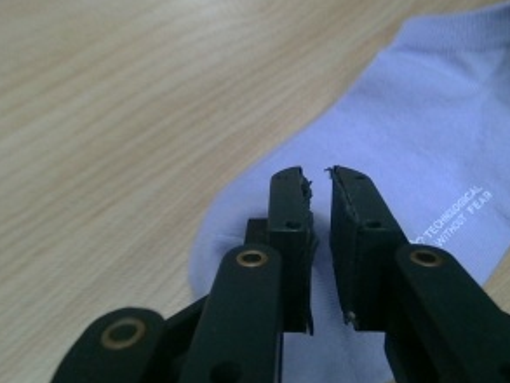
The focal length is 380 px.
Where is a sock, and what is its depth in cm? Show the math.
Position in the image: (469, 131)
Edge pixels: (336, 104), (495, 263)
Span in the image = sqrt((495 - 336)^2 + (263 - 104)^2) = 225 px
True span ≈ 8.3 cm
Depth = focal length * true span / span in the image = 380 * 8.3 / 225 = 14.0 cm
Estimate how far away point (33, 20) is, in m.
0.179
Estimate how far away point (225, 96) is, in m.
0.161
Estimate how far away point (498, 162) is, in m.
0.145
